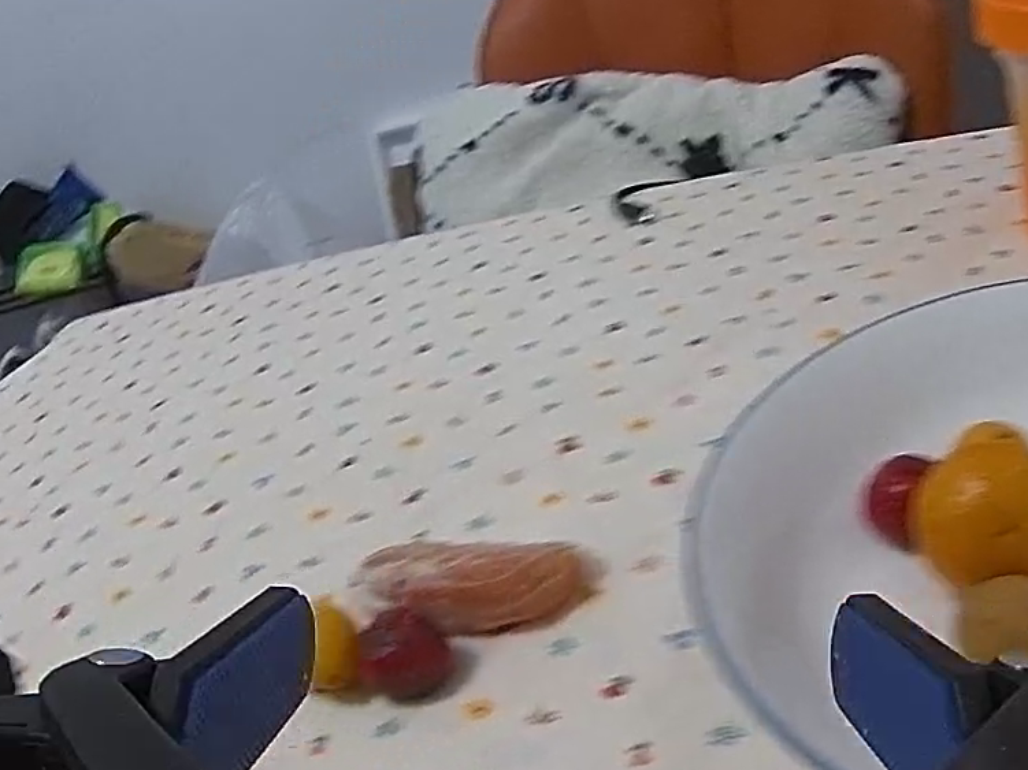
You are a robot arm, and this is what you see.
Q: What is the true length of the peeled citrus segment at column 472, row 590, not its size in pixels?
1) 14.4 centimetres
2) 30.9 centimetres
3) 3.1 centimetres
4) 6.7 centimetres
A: 4
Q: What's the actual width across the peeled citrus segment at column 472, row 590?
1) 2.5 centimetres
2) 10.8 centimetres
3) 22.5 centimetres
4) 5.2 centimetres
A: 1
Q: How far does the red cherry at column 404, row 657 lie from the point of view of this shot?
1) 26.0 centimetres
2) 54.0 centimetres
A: 1
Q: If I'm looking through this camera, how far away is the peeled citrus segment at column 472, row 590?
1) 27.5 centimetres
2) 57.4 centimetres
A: 1
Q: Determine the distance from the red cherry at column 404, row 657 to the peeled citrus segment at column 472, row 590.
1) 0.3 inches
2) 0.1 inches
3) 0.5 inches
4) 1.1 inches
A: 4
